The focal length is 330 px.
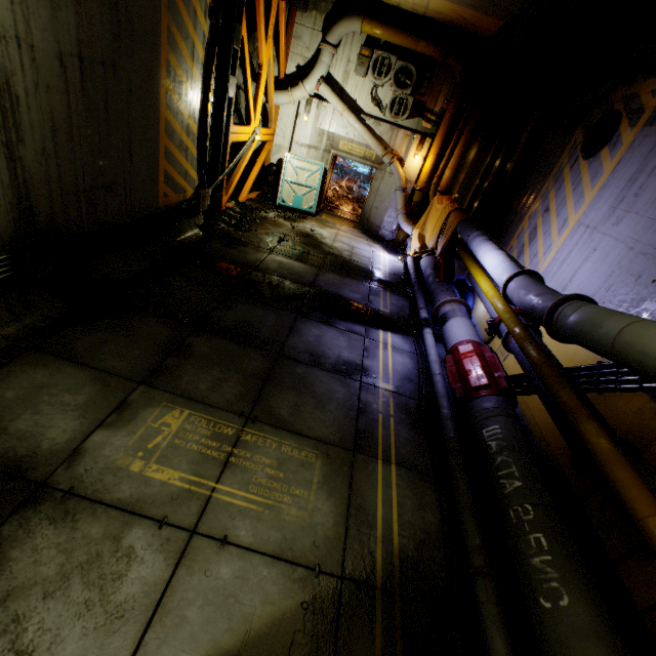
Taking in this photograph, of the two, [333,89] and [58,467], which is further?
[333,89]

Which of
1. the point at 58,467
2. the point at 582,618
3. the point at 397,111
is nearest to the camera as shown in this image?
the point at 582,618

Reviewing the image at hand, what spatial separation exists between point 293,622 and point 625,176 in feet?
24.9

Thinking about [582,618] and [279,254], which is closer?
[582,618]

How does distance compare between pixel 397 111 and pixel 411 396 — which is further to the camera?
pixel 397 111

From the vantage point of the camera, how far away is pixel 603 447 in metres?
3.10

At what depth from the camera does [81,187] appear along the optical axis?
5.08 meters

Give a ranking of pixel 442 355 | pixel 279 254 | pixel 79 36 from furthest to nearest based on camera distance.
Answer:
pixel 279 254 > pixel 442 355 > pixel 79 36

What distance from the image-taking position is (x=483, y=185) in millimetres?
11641

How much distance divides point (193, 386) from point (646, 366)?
498 centimetres

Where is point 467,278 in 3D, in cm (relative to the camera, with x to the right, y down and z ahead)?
(366, -130, 857)

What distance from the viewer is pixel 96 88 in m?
4.79

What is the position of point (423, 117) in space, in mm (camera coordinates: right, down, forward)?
(3598, -7907, 12312)

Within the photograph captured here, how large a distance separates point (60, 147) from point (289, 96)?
979 cm

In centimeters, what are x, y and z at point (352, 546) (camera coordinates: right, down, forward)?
(25, 229, 344)

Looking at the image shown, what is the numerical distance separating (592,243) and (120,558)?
7.68m

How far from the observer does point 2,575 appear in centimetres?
254

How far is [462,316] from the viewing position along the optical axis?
747 centimetres

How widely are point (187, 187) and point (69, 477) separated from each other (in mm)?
6970

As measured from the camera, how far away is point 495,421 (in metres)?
4.71

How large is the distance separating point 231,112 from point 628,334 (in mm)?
10075

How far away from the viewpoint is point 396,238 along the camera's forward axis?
1416 cm

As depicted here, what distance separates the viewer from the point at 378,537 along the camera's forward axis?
3.60m
